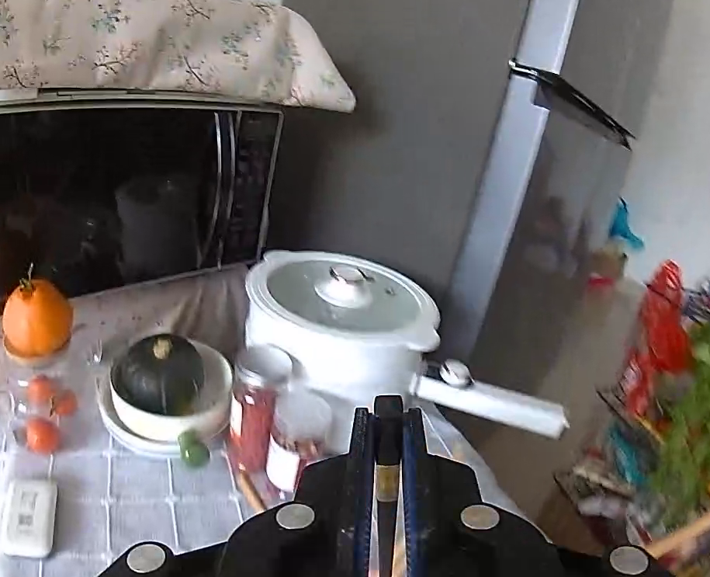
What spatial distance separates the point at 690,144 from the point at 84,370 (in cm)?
288.6

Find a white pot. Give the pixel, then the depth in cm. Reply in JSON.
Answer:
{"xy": [341, 320], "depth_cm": 53.6}

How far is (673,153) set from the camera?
221.0 cm

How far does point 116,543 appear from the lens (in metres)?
0.387

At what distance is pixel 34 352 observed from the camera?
0.414 metres

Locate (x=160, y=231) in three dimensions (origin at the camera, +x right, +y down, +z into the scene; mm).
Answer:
(-267, -78, 614)

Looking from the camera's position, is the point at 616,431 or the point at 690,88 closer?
the point at 616,431

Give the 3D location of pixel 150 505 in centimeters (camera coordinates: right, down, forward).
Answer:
(-22.3, 22.8, 44.3)

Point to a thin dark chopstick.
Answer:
(389, 490)

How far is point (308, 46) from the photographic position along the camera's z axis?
60.9cm

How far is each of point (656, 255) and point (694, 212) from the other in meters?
0.353

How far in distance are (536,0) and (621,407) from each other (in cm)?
61.7

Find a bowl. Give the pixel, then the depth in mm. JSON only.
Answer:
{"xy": [214, 403], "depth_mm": 523}

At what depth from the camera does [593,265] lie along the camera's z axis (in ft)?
4.313

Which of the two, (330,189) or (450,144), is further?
(330,189)

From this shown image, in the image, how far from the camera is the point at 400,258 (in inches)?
31.73

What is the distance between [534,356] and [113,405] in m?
0.982

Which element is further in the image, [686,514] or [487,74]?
[487,74]

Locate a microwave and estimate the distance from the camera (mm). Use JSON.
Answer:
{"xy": [111, 204], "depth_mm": 540}

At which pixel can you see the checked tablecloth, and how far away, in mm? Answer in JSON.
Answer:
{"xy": [119, 498], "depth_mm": 437}

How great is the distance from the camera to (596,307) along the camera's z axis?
89.28 inches

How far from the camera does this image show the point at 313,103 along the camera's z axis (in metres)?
0.650
